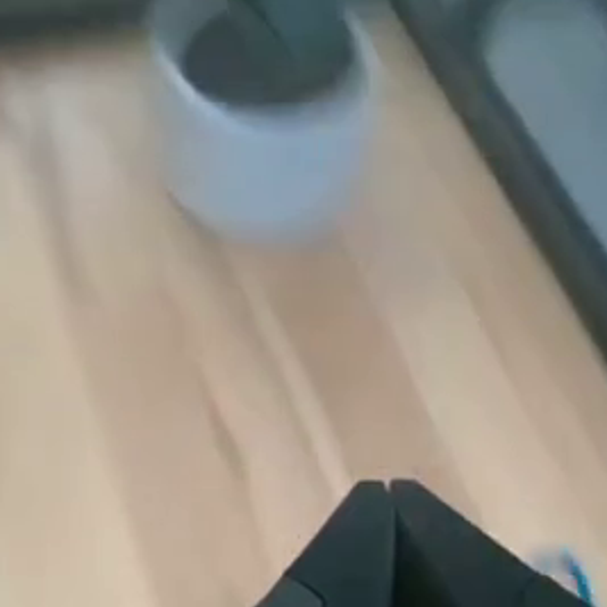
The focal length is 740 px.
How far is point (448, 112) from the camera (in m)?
0.419
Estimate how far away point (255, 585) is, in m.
0.292
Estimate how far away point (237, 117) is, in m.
0.308
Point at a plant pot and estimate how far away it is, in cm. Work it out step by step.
Position in the image: (262, 160)
Edge pixels: (158, 118), (371, 118)
Span in pixels = 371 − 158 = 213 px
Actual span ≈ 9.7 cm
Distance = focal length × actual span ÷ span in pixels = 740 × 9.7 ÷ 213 = 33.7 cm
